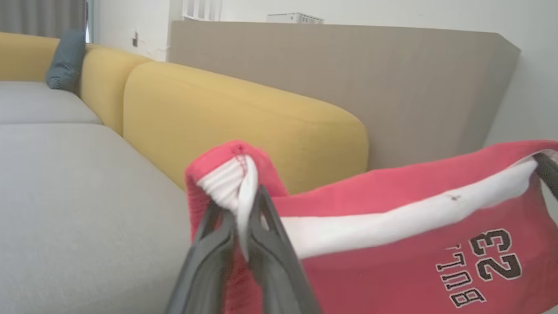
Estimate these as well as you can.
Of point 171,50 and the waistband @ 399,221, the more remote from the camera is point 171,50.
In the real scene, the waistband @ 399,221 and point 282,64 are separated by 101 centimeters, point to point.
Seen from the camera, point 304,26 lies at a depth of 101 centimeters.
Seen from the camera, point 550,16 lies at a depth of 82 centimeters.
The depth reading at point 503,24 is 88 centimeters.
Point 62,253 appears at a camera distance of 50 centimeters.
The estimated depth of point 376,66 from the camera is 85 centimeters.
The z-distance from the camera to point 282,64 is 109 centimeters.
